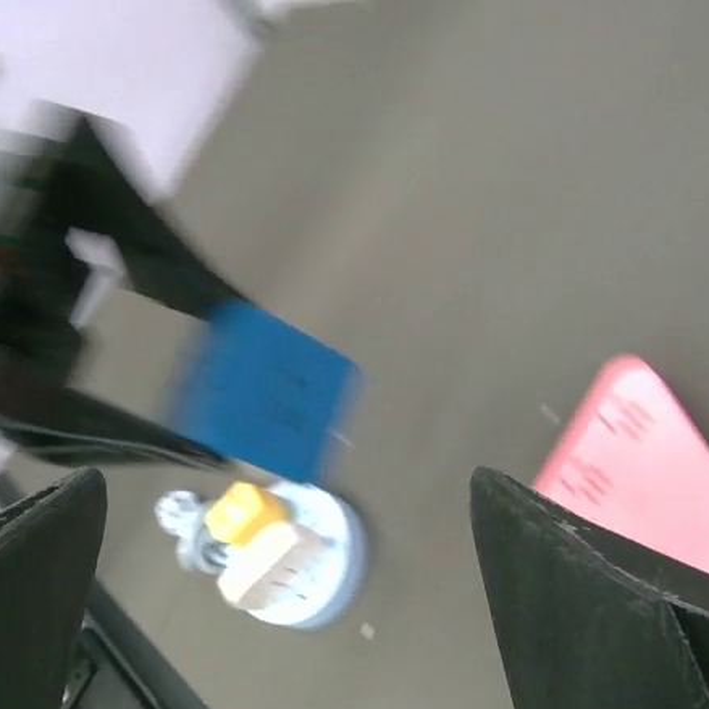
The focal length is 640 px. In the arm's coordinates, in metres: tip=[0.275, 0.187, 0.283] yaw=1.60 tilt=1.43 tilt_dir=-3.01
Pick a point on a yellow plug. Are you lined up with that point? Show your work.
Yellow plug: pixel (247, 507)
Spot straight below the gripper: (577, 635)
Gap right in the image ≈ -0.180 m
Gap up in the image ≈ 0.088 m
Image right, in the arm's axes = (cos(yaw), sin(yaw)) = (cos(1.60), sin(1.60)) = (-0.029, 1.000)
Image up, in the arm's axes = (-sin(yaw), cos(yaw)) = (-1.000, -0.029)
Move = gap right · image right + gap up · image up = -0.180 · (-0.029, 1.000) + 0.088 · (-1.000, -0.029) = (-0.083, -0.183) m
New position = tip + move = (0.275, 0.187) + (-0.083, -0.183) = (0.192, 0.004) m
Length of the move = √((-0.083)² + (-0.183)²) = 0.201 m
Lined up (within 0.02 m)? 0.201 ≥ 0.02, so no
